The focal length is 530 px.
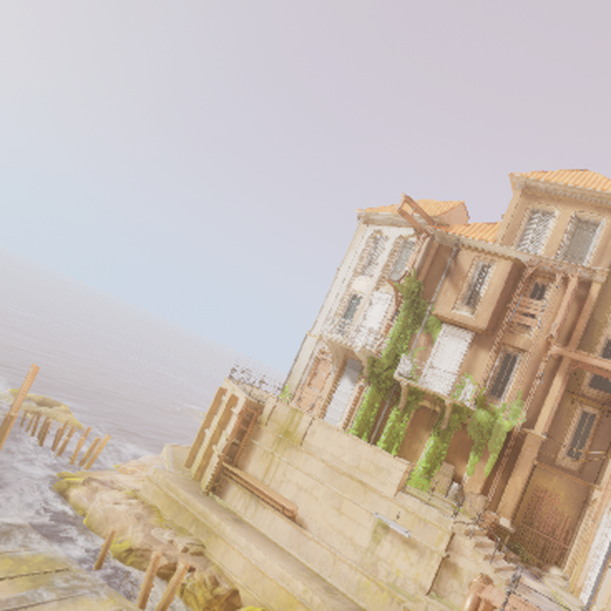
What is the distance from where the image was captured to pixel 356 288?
32379 mm

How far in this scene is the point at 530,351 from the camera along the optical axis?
25.6 m

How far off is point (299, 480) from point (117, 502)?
871 centimetres

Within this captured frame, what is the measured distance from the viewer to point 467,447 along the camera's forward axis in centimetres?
2564

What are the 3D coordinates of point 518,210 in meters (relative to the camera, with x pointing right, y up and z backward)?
(11.21, 4.90, -28.23)

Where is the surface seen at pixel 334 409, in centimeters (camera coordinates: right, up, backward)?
(164, -597, -2974)

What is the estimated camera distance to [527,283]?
2702 cm

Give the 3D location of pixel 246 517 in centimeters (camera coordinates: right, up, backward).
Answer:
(-273, -987, -2408)

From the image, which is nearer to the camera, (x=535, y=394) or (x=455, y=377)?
(x=535, y=394)

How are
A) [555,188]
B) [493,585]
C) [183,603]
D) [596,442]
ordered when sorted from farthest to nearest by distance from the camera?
[555,188], [596,442], [183,603], [493,585]

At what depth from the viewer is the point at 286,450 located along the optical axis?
24509mm

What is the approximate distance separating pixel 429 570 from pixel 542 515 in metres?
8.61

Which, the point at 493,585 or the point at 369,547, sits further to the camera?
the point at 369,547

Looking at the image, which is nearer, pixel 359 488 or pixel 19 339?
pixel 359 488

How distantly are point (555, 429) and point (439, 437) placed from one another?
5.71 meters

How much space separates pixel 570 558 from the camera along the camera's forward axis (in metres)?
23.2

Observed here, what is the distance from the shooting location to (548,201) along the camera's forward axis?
27.7 m

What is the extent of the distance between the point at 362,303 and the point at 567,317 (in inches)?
427

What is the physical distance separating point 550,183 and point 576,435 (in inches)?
501

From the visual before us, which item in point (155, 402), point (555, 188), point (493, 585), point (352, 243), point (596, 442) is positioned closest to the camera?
point (493, 585)

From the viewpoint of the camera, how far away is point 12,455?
3032 centimetres

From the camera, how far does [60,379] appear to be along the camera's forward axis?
2265 inches

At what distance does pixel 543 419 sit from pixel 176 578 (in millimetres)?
17328
